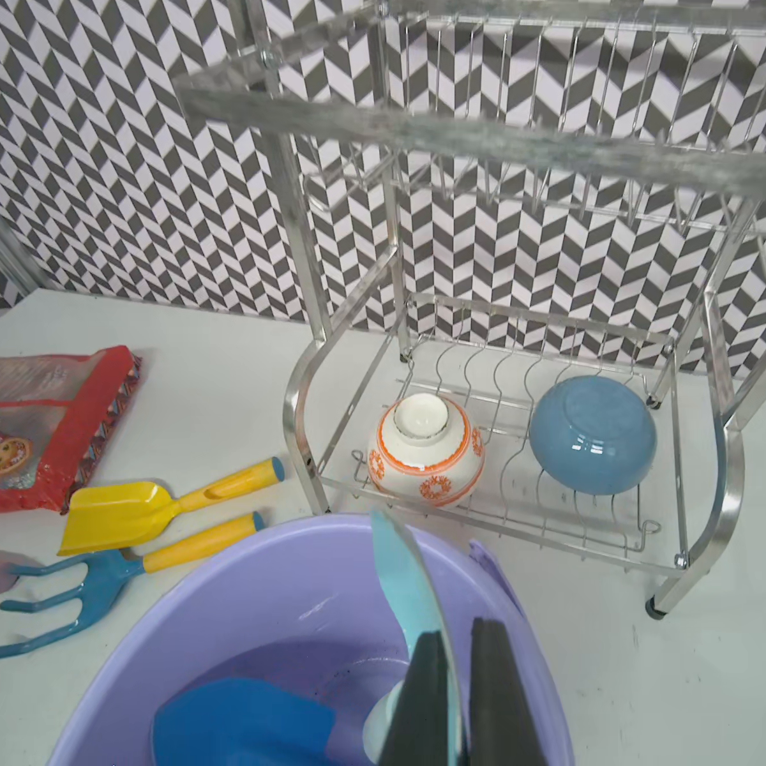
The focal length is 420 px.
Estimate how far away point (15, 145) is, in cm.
52.4
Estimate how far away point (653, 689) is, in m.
0.33
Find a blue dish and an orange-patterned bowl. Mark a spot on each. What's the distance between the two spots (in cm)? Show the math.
Blue dish: at (592, 424), depth ≈ 36.8 cm
Orange-patterned bowl: at (426, 448), depth ≈ 35.2 cm
Difference in the image plane ≈ 14.3 cm
Depth difference = 36.8 - 35.2 = 1.6 cm
Straight-line distance = √(difference in the image plane² + depth difference²) = √(14.3² + 1.6²) = 14.4 cm
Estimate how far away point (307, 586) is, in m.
0.25
